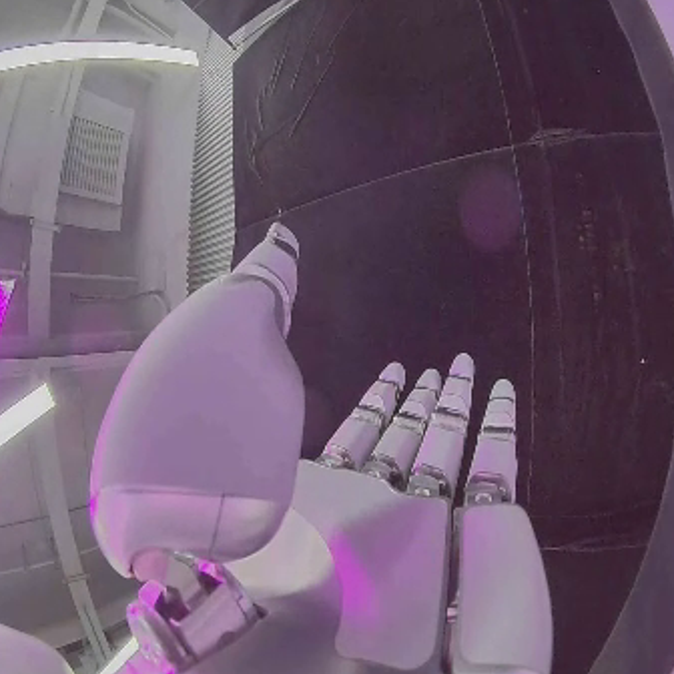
Operator: Which of the surface at (109, 275) and the surface at (442, 167) is at the greater distance from the camera?
Robot: surface at (109, 275)
Operator: The surface at (420, 261) is less than 1 meter from camera, true? Yes or no?
Robot: yes
Operator: What depth does the camera see the surface at (432, 269) at in metres? Digits only.
Robot: 0.648
Operator: How far apart, point to point, are the surface at (422, 325) and the surface at (183, 135) in metres? Digits only.
Robot: 1.735
Operator: dist the surface at (213, 161) to the surface at (420, 261) in metres? Digits only.
Robot: 1.161
Operator: Need depth of the surface at (213, 161) from the camera. In metres, please. Digits only.
Robot: 1.205
